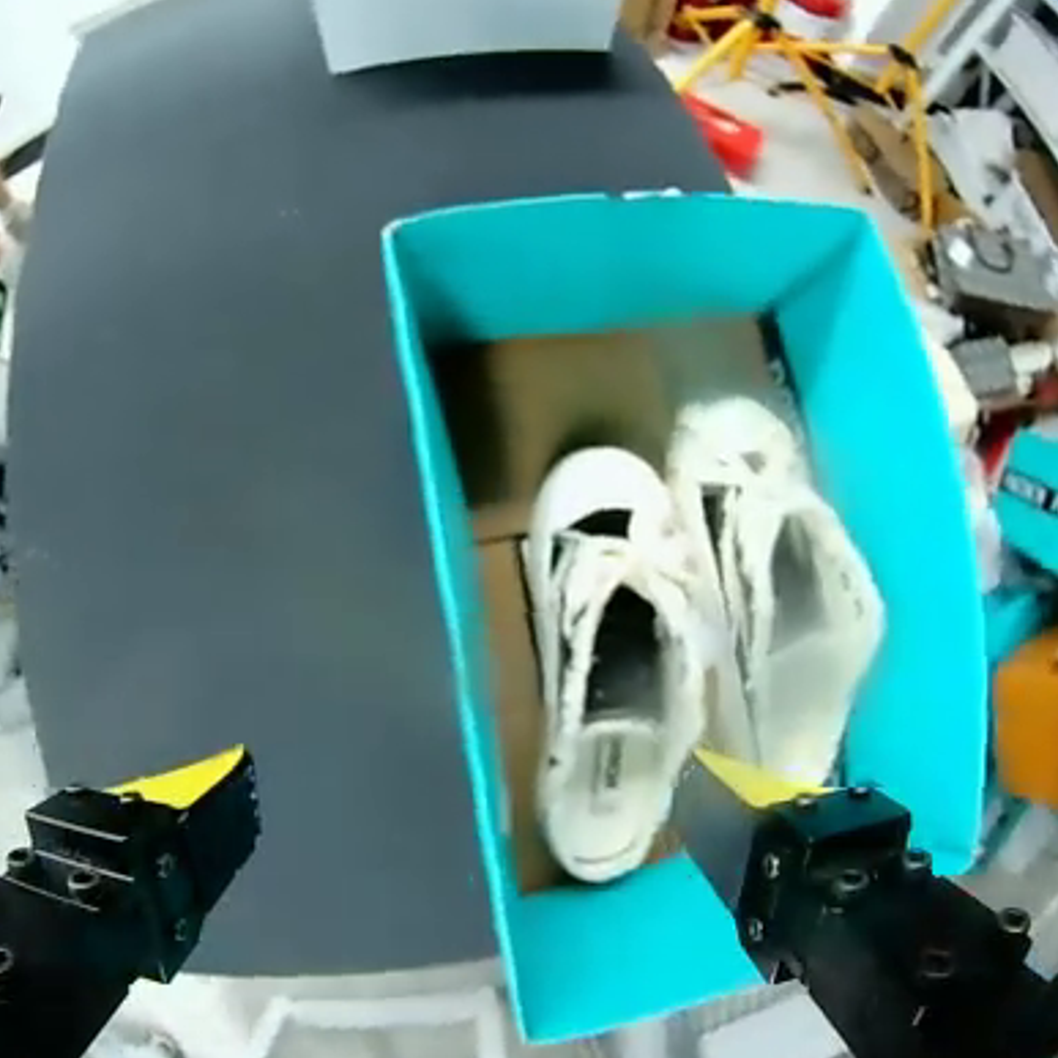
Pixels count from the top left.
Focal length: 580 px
1. What would you say the width of the shoe @ (x=611, y=556) is (centimetres)?
Roughly 8.4cm
2. What's the z-distance of the shoe @ (x=611, y=556) from the camera (centimetres)?
Roughly 30.1cm
